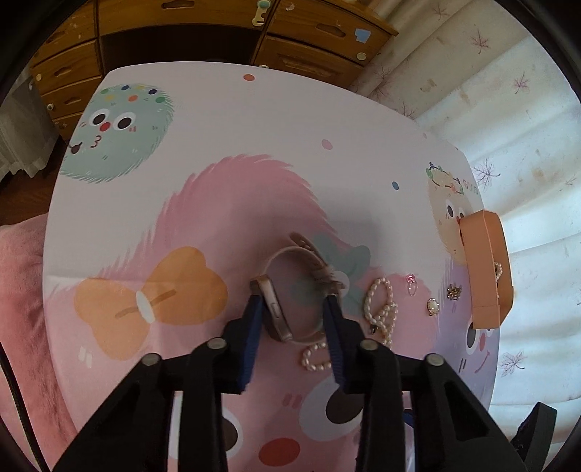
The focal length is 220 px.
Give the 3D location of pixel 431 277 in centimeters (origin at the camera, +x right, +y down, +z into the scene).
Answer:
(15.9, 3.5, 21.3)

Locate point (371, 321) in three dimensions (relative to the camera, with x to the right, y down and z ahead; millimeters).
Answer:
(68, 63, 171)

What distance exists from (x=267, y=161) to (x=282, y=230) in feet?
0.190

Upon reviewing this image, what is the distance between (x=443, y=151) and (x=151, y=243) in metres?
0.450

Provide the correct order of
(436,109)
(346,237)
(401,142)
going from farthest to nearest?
(436,109) > (401,142) > (346,237)

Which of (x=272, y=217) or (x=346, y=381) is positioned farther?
(x=272, y=217)

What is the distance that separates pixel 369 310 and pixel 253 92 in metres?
0.228

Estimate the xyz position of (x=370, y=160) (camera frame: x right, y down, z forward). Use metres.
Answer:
(0.086, -0.091, 0.215)

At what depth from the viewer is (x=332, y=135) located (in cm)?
20.3

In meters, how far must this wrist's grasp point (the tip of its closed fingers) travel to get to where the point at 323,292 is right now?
0.040

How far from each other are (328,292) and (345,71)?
718mm

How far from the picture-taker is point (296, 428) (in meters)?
0.129

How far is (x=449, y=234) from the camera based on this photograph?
9.81 inches

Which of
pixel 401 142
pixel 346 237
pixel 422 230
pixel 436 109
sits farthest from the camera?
pixel 436 109

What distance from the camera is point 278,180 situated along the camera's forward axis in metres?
0.168

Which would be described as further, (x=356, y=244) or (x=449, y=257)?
(x=449, y=257)

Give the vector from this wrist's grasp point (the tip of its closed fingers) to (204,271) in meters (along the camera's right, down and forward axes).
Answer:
(-0.054, -0.019, 0.004)

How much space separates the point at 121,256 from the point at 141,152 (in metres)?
0.080

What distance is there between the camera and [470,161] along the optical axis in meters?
0.367

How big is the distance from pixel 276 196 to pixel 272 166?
0.027 meters

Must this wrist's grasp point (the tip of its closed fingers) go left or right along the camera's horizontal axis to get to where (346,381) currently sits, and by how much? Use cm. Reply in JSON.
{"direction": "right", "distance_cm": 2.0}

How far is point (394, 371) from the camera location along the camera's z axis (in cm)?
6.0

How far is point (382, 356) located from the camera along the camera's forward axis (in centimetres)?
6.8

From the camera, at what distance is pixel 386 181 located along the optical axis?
0.217 m

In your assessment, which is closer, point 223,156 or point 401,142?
point 223,156

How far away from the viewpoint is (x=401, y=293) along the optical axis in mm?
190

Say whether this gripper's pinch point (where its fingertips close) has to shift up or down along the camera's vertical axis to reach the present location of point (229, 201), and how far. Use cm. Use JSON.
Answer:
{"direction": "up", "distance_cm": 6.6}
